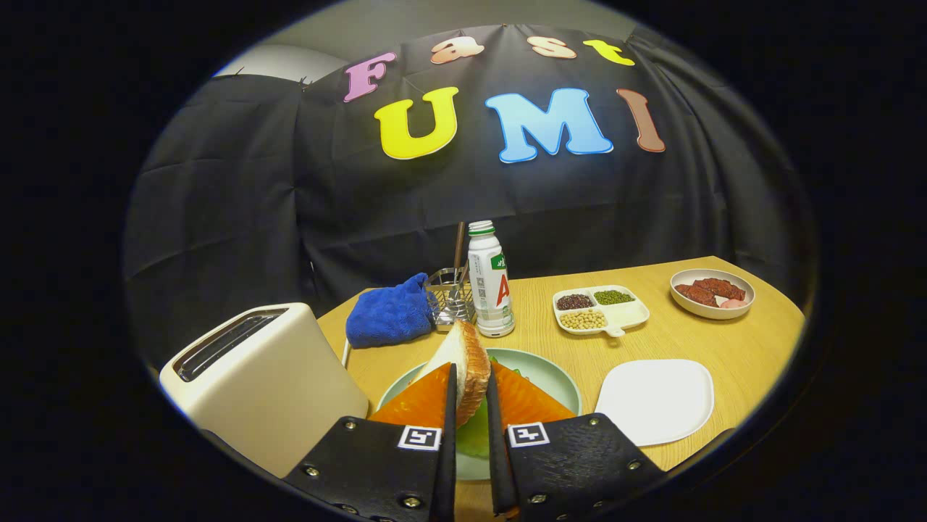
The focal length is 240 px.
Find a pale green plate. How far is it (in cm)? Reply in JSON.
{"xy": [545, 374], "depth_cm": 23.8}
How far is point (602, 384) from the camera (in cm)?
20.5
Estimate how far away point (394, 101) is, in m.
0.612
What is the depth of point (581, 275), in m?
0.565
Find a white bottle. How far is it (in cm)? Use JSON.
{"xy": [487, 258], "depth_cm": 33.8}
